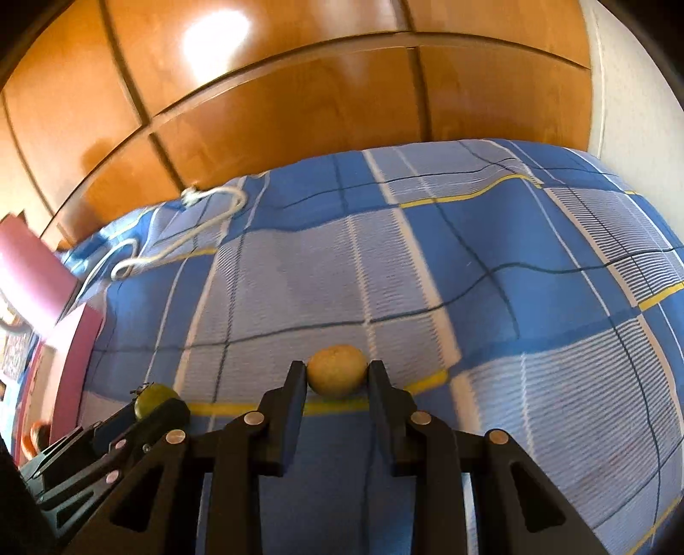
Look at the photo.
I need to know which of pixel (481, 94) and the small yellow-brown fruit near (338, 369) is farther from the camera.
Pixel (481, 94) is more distant.

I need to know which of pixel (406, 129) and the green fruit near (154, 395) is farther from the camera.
Pixel (406, 129) is more distant.

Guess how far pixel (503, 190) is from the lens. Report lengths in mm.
181 millimetres.

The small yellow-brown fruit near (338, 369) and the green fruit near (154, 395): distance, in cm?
My estimate is 11.0 centimetres.

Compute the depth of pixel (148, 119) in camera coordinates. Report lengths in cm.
Estimated at 25.0 centimetres.

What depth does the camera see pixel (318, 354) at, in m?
The camera is 0.118 metres from pixel (318, 354).

